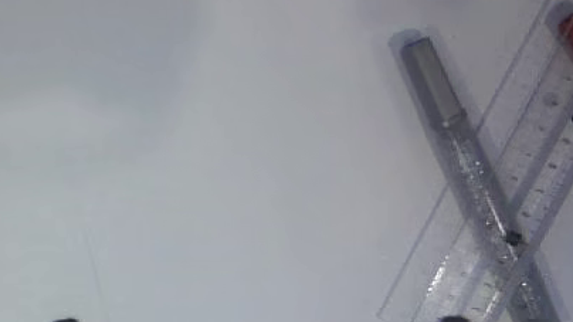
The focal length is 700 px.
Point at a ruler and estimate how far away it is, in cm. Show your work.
Position in the image: (546, 119)
Edges: (478, 132), (572, 182)
Apparent size = √((572 - 478)² + (182 - 132)²) = 106 px
Real size ≈ 4.2 cm
Depth = focal length · real size / apparent size = 700 · 4.2 / 106 = 27.7 cm
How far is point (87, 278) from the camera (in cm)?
27.0
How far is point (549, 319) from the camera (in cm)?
27.9
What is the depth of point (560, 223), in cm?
27.5
